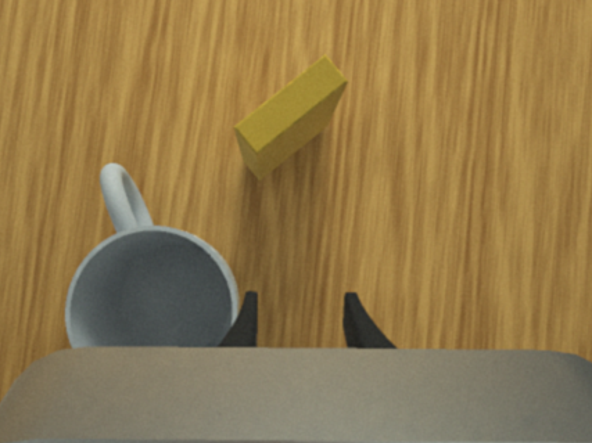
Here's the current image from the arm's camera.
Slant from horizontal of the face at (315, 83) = 0°
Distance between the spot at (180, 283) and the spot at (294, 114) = 12.3 cm
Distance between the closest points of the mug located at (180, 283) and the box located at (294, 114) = 4.1 cm
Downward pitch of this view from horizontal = 86°
